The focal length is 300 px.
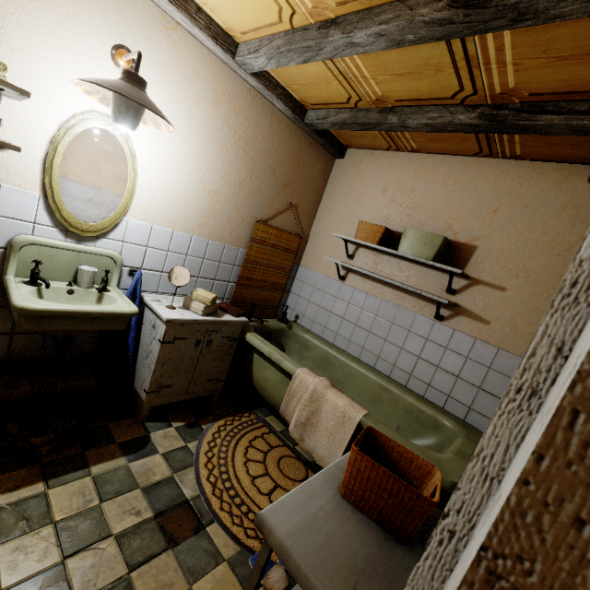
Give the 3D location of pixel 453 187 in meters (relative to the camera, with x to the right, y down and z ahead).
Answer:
(1.44, -0.98, 2.68)

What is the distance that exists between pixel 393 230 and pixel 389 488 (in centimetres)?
248

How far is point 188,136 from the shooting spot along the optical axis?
2260 millimetres

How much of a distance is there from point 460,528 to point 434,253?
7.29 feet

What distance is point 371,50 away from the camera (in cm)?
160

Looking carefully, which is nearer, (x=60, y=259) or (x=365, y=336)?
(x=60, y=259)

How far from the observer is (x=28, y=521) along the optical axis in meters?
1.45

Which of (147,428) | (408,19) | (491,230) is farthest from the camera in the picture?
(491,230)

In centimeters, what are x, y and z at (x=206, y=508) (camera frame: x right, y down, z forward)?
(-55, 132, 182)

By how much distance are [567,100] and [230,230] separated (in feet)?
8.13

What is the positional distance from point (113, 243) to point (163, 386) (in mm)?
1157

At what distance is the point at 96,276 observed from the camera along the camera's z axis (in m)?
2.13

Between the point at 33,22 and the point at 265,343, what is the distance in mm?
2400

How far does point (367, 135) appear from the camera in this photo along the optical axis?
291 centimetres

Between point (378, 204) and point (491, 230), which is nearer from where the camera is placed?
point (491, 230)

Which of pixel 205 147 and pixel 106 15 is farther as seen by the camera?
pixel 205 147

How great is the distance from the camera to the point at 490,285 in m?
2.44

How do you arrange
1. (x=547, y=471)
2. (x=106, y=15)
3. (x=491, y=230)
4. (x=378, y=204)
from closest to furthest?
(x=547, y=471), (x=106, y=15), (x=491, y=230), (x=378, y=204)

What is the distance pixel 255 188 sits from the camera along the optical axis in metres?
2.87

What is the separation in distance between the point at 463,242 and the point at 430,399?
4.67ft

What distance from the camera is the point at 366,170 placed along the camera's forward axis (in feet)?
10.7

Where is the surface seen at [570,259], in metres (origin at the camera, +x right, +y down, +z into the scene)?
(2.00, -0.26, 2.14)

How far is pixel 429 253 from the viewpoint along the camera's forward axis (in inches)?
97.3
